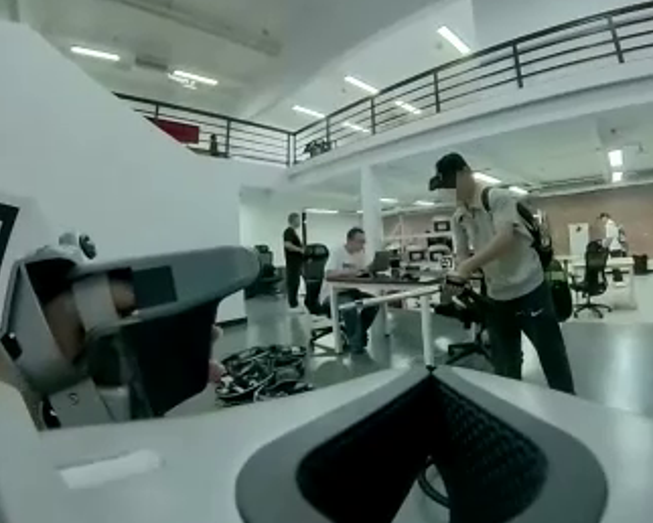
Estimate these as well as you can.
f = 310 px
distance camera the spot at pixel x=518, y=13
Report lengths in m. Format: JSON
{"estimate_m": 2.53}
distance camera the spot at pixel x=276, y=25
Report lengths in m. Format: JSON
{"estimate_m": 5.18}
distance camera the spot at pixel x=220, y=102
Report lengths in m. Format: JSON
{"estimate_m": 8.38}
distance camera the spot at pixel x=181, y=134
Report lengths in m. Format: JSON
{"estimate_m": 5.48}
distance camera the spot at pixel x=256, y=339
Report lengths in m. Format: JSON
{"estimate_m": 3.61}
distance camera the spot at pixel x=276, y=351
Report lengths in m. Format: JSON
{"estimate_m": 2.69}
